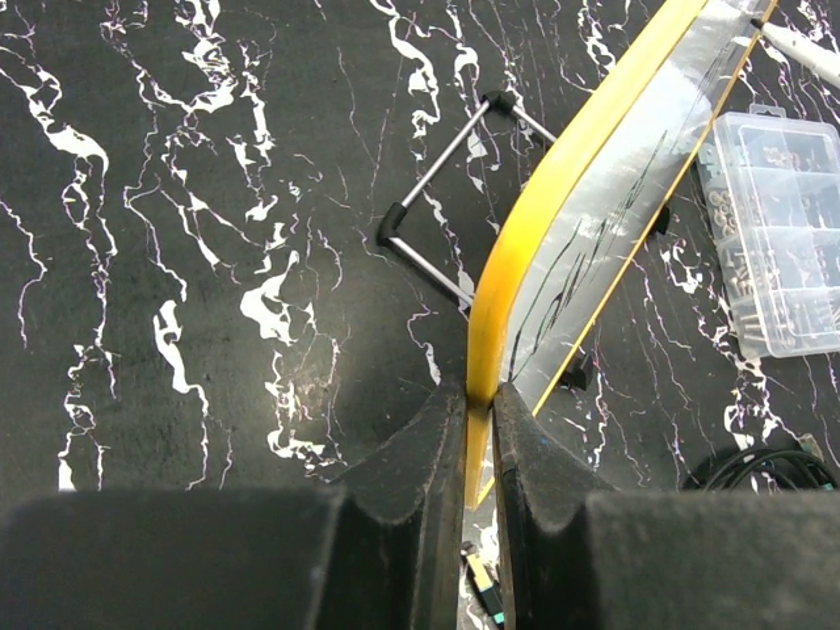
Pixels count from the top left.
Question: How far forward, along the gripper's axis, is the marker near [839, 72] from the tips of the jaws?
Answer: 16.0cm

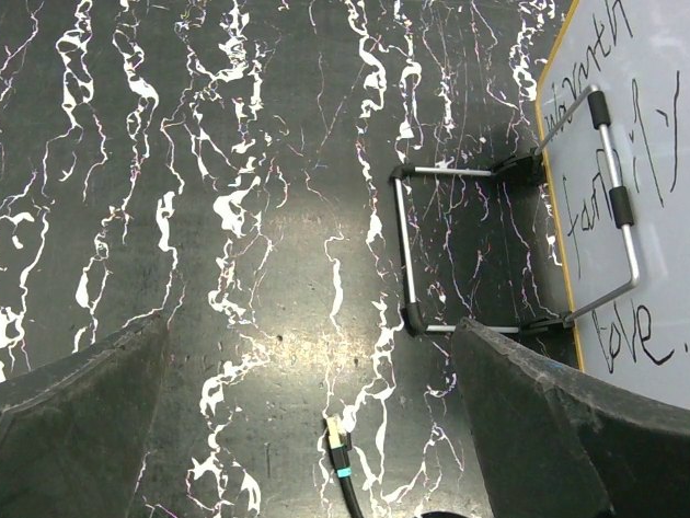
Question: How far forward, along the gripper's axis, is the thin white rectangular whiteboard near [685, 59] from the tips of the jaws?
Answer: 14.7cm

